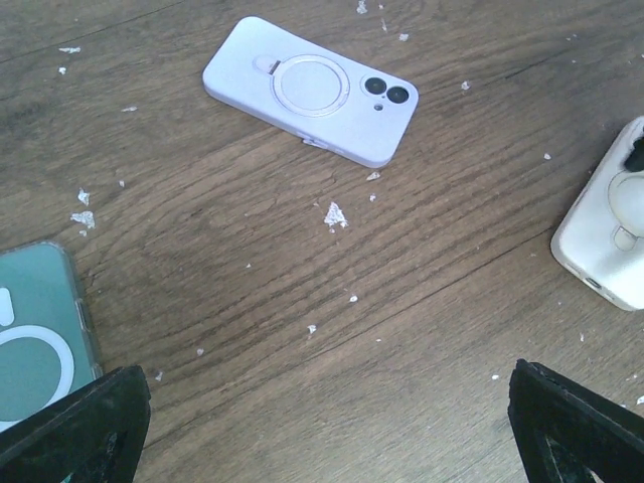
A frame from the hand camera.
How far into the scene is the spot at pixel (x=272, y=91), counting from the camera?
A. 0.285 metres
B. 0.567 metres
A
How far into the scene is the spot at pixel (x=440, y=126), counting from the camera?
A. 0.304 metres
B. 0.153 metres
A
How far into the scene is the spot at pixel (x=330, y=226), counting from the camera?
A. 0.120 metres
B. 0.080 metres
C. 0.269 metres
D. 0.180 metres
C
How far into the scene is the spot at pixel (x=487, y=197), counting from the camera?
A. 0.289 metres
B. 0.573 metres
A
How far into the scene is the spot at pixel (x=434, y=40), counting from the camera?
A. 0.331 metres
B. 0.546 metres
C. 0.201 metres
A
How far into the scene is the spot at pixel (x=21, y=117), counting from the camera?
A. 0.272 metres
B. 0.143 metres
A
